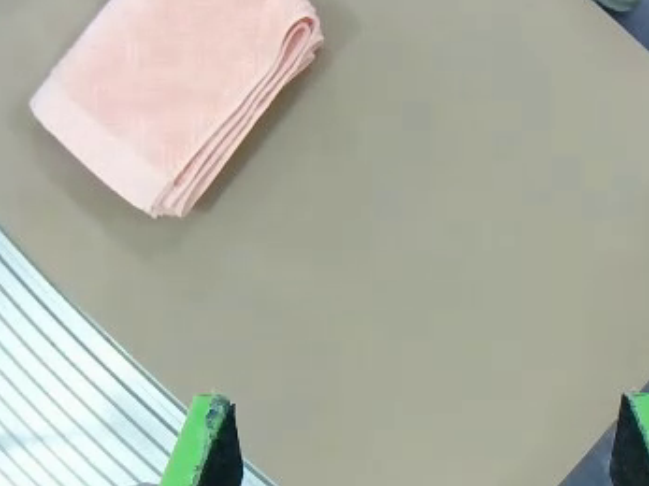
Input: From this vantage point, how far off is the spot at pixel 202,21?
a: 62 centimetres
b: 39 centimetres
c: 24 centimetres
Output: a: 62 centimetres
Input: How far into the scene is the spot at pixel 186,118, counting from the camera?
a: 41 centimetres
b: 26 centimetres
c: 62 centimetres
Output: c: 62 centimetres
Input: Distance from camera to the spot at pixel 275,86: does it exceed 140 centimetres?
a: No
b: Yes
Output: a: No
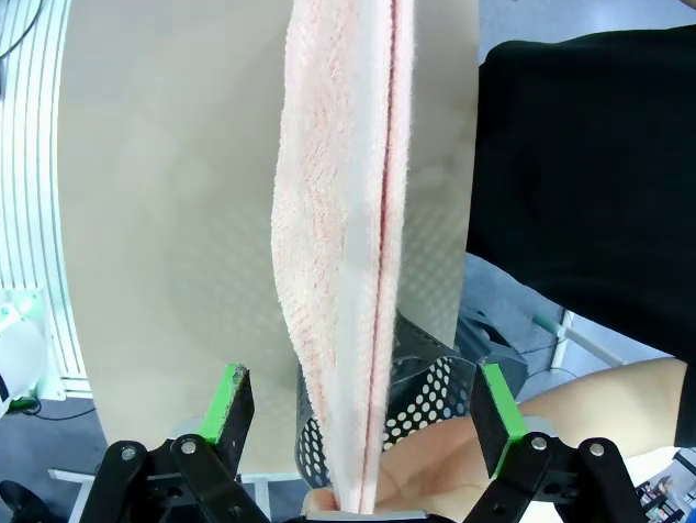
Input: From this vantage point, how far off is the spot at pixel 172,49?
a: 43 centimetres
b: 92 centimetres
Output: a: 43 centimetres
Input: How far into the scene is the spot at pixel 54,119, counting from the camera?
a: 52 centimetres
b: 220 centimetres
c: 107 centimetres
Output: a: 52 centimetres
Input: Distance from camera to the spot at pixel 468,325: does it exceed 310 centimetres?
a: Yes
b: No
Output: b: No
